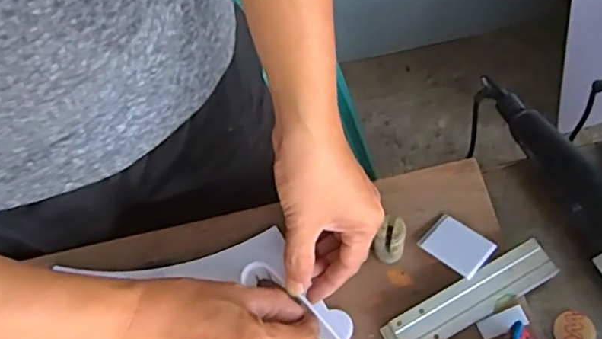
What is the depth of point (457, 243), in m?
0.501
